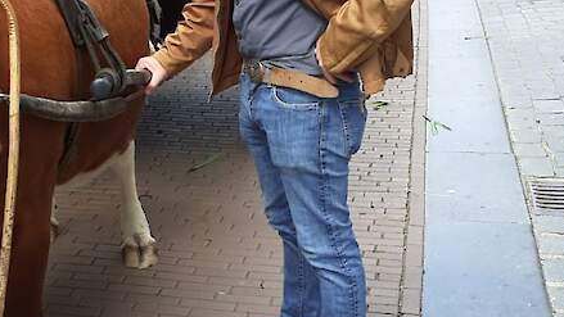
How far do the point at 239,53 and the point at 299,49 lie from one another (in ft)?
1.38

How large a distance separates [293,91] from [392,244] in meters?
2.04

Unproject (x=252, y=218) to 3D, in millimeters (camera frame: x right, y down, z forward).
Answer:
(-171, 345, 5291)

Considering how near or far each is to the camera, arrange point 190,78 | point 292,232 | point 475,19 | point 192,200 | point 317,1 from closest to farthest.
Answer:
1. point 317,1
2. point 292,232
3. point 192,200
4. point 190,78
5. point 475,19

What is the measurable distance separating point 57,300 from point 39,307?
47.6 inches

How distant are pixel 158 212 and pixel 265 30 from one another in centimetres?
252

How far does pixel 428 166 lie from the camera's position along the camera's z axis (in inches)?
236

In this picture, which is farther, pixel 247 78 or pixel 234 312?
pixel 234 312

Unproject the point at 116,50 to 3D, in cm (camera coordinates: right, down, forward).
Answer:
(-67, -43, 368)

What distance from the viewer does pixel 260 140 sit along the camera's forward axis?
11.0ft

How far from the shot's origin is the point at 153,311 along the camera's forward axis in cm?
430

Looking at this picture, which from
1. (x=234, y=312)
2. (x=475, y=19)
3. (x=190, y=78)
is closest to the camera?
(x=234, y=312)

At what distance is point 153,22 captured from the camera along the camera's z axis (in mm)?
4655

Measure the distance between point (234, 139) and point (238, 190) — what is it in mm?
900

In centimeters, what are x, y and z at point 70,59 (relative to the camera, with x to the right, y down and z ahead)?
(-75, -35, 323)

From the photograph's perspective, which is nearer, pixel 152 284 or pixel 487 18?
pixel 152 284

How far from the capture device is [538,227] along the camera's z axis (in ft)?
16.6

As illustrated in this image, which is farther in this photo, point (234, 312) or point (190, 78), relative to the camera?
point (190, 78)

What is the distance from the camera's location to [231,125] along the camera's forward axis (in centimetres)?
680

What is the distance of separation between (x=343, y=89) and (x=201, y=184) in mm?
2857

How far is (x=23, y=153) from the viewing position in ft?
9.76

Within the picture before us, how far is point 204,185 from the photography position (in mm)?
5815

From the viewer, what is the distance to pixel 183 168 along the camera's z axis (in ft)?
20.0
